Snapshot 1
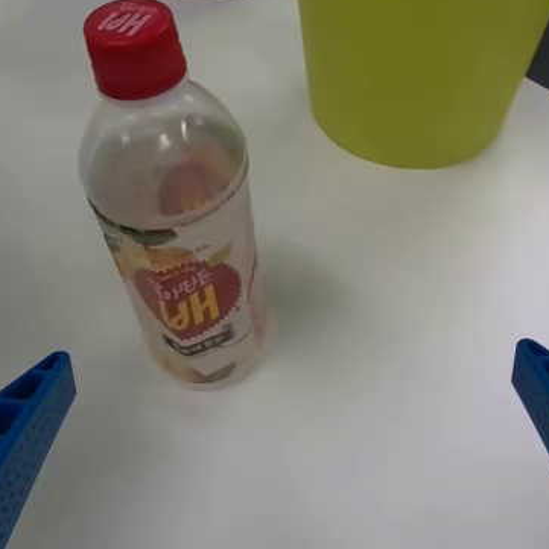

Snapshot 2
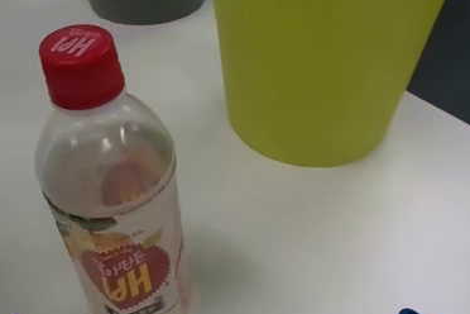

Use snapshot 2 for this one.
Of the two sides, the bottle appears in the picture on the left.
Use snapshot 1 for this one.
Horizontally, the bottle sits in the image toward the left.
